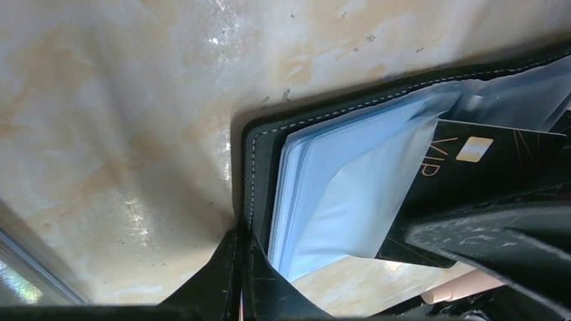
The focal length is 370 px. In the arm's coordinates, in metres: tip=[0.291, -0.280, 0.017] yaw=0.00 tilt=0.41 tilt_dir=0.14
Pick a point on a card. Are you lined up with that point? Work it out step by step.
Card: pixel (460, 162)
Spot straight below the gripper: (237, 237)
Offset right in the picture ≈ 0.089 m
Offset up in the picture ≈ 0.026 m
Picture right, in the arm's axes = (cos(yaw), sin(yaw)) = (cos(0.00), sin(0.00)) = (1.000, 0.000)
Picture up, in the arm's axes = (-sin(yaw), cos(yaw)) = (0.000, 1.000)
Move = offset right × picture right + offset up × picture up = 0.089 × (1.000, 0.000) + 0.026 × (0.000, 1.000) = (0.089, 0.026) m
New position = tip + move = (0.291, -0.280) + (0.089, 0.026) = (0.380, -0.254) m
Length of the move = √(0.089² + 0.026²) = 0.093 m
Lined up (within 0.02 m)? 0.093 ≥ 0.02, so no
